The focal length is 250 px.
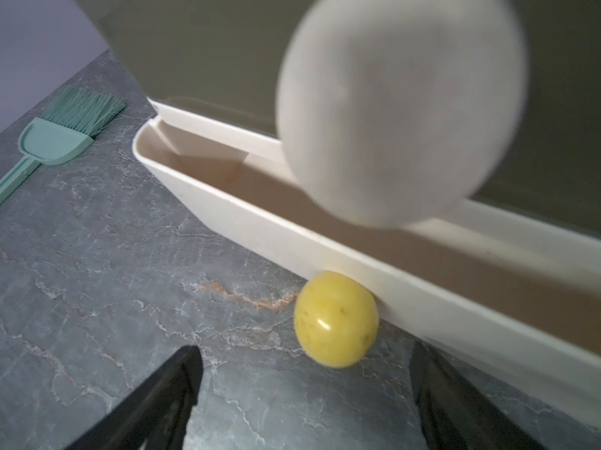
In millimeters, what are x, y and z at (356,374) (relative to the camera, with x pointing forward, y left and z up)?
(171, -37, -93)

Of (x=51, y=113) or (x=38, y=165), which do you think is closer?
(x=38, y=165)

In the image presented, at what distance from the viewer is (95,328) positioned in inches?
8.55

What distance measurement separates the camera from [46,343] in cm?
22.0

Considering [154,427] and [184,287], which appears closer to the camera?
[154,427]

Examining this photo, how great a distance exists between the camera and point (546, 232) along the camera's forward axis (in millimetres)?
70

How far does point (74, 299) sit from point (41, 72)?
1.276ft

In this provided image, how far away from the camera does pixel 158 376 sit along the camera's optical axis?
3.35 inches

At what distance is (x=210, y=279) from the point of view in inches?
8.61

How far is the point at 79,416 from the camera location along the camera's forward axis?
7.48 inches

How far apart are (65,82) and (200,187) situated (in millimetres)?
512

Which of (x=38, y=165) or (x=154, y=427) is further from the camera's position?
(x=38, y=165)

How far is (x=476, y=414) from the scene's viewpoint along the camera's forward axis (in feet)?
0.22

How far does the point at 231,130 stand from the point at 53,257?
276mm

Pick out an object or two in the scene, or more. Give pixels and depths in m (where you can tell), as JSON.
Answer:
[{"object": "yellow knob", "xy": [337, 319]}, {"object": "mint hand brush", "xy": [53, 144], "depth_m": 0.331}]

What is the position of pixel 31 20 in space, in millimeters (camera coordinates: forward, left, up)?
(371, 400, 284)

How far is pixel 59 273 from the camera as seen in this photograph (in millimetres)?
249

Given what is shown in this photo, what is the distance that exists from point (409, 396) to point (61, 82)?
2.050 ft
